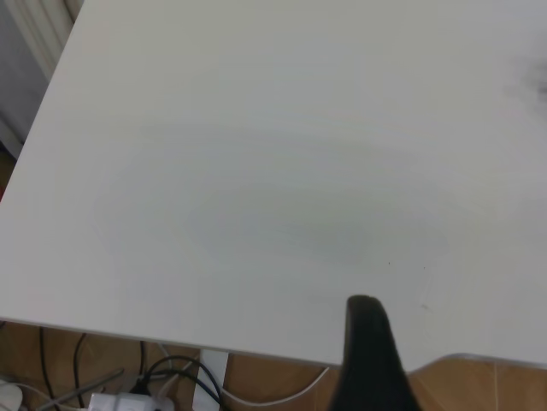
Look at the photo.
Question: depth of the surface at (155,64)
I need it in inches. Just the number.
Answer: 23.9

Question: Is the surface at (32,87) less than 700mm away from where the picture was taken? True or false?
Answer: False

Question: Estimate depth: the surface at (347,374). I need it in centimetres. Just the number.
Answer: 9.3

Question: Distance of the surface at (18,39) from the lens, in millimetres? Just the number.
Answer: 902

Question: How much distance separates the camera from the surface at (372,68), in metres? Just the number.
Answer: 0.596

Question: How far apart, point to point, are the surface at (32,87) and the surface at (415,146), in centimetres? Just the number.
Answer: 79.0

